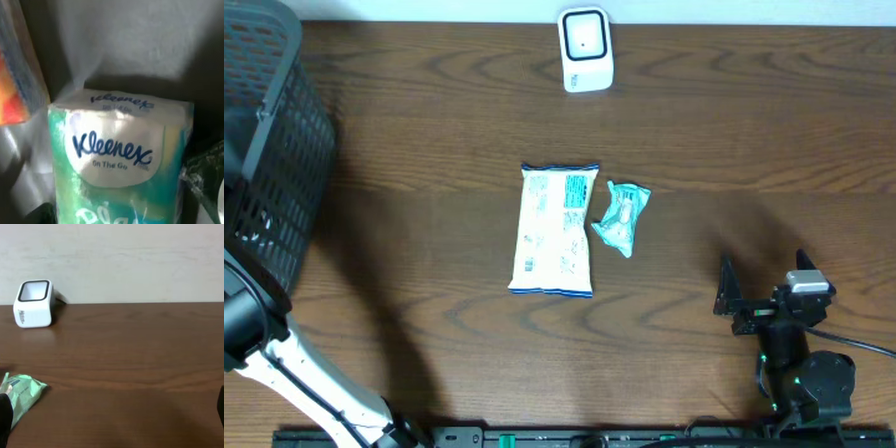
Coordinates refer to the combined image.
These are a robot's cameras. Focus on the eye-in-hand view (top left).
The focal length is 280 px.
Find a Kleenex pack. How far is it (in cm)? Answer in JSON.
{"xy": [120, 168], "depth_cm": 9.6}
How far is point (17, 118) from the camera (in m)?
0.110
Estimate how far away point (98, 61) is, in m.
0.118
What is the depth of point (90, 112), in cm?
9.6
